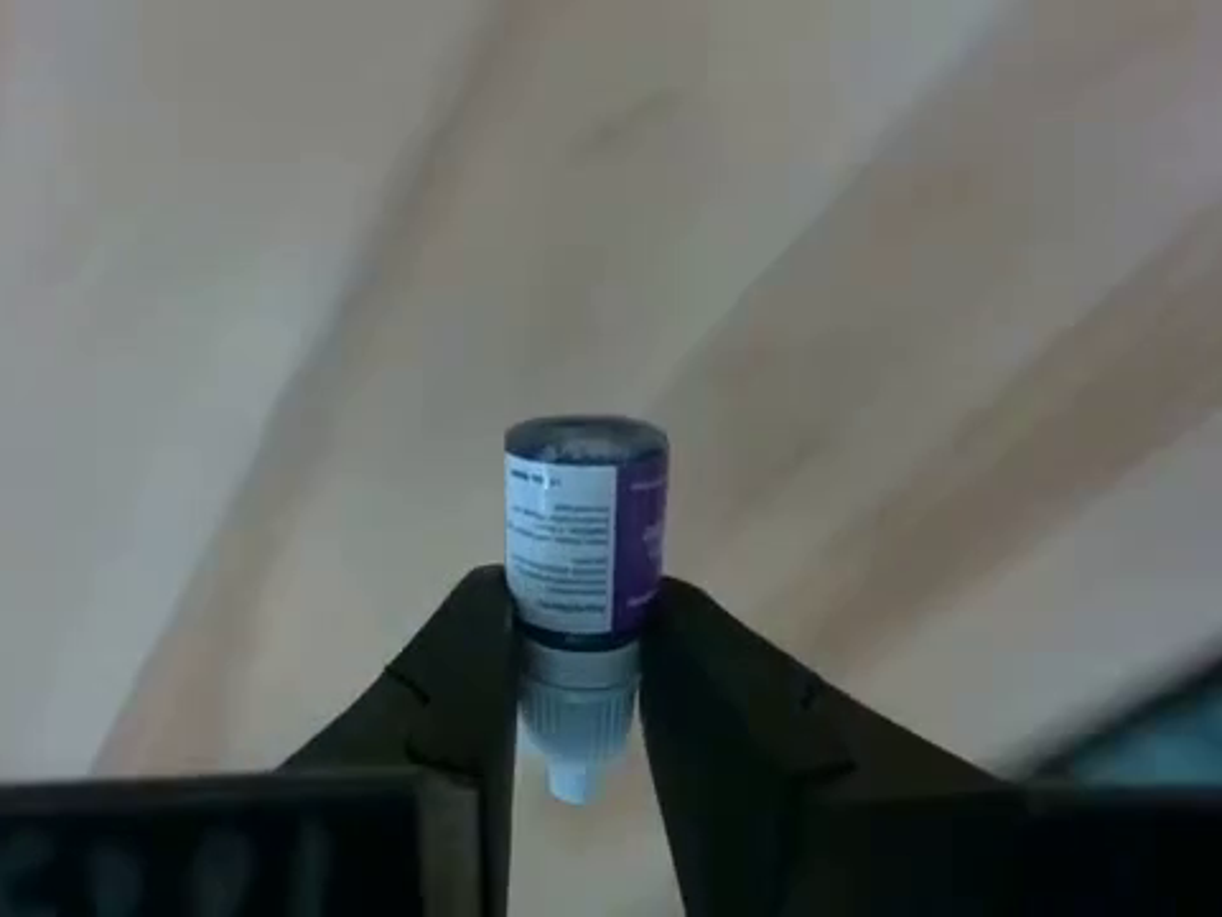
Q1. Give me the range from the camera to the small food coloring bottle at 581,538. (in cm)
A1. 8.7 centimetres

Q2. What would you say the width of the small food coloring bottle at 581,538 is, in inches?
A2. 0.6 inches

